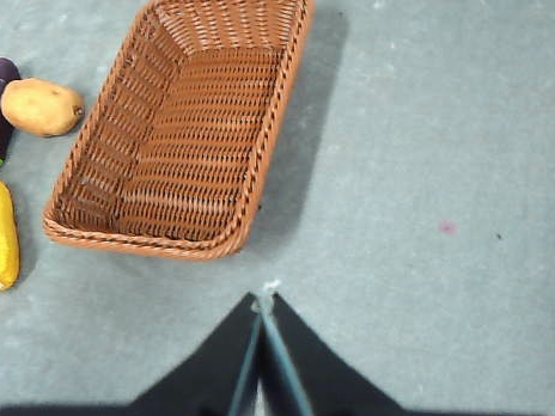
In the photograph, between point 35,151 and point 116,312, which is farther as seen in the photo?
point 35,151

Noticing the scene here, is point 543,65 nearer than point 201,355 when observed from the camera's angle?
No

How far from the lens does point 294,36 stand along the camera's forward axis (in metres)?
0.47

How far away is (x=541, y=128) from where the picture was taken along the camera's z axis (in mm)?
433

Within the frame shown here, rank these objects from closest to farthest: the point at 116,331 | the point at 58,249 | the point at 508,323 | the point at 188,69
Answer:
the point at 508,323
the point at 116,331
the point at 58,249
the point at 188,69

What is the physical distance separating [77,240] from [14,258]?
0.359 feet

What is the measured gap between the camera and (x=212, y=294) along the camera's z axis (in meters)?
0.45

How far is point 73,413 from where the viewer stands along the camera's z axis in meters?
0.06

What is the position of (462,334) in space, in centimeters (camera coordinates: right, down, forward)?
(12.7, 8.7, 37.7)

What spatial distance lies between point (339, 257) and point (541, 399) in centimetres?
16.5

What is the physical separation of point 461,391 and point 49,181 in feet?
1.43

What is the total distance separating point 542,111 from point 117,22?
1.594 ft

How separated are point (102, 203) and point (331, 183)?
211mm

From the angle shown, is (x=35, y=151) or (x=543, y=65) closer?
(x=543, y=65)

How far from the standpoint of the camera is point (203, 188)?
1.583 ft

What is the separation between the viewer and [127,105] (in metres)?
0.52

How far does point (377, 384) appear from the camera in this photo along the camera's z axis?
1.234ft

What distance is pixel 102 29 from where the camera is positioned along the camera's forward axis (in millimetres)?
657

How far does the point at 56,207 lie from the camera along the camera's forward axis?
0.46 metres

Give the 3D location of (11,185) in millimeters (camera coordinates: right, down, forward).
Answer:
(-281, -23, 568)

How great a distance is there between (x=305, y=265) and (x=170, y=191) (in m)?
0.15

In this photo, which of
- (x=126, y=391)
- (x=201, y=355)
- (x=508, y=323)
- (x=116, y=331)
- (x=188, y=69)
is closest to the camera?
(x=201, y=355)

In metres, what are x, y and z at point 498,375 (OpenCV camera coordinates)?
(0.144, 0.110, 0.359)
